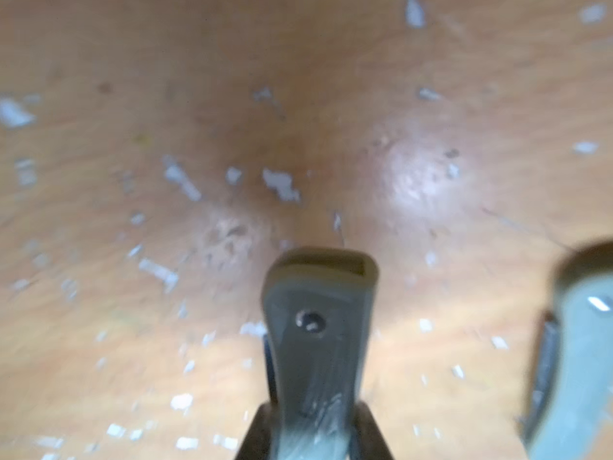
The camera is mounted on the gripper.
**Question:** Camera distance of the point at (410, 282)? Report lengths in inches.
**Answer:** I'd say 3.9 in.

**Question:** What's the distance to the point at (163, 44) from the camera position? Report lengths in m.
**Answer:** Somewhere near 0.065 m.

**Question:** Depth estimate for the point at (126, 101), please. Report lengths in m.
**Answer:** Looks like 0.071 m.

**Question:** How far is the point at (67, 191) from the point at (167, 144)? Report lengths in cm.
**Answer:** Best guess: 3.0 cm.

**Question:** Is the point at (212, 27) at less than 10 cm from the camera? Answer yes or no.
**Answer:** yes

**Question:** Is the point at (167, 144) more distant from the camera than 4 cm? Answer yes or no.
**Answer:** yes

